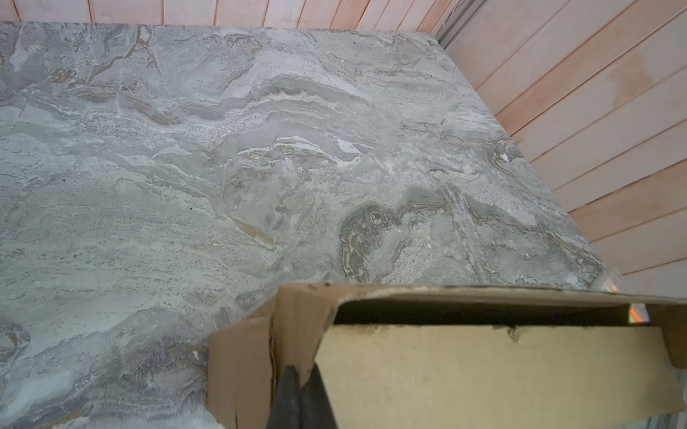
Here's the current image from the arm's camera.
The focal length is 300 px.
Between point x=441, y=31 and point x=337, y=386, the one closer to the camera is point x=337, y=386.
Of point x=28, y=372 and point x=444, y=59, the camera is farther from point x=444, y=59.
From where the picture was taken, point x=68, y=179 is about 23cm away.
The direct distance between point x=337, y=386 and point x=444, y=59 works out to 72cm.
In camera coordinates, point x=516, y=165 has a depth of 64cm.
